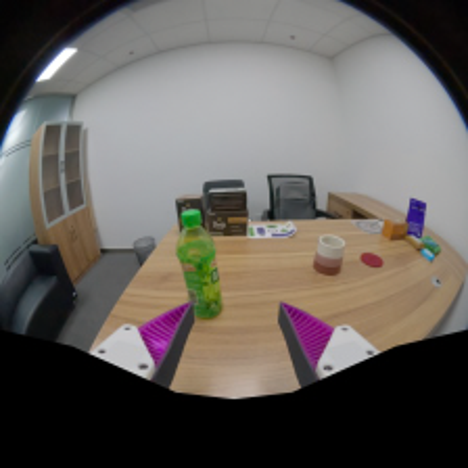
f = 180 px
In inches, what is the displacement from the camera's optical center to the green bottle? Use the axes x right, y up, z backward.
(-2.1, -2.0, -10.5)

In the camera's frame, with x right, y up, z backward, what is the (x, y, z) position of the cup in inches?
(9.1, -2.0, -15.5)

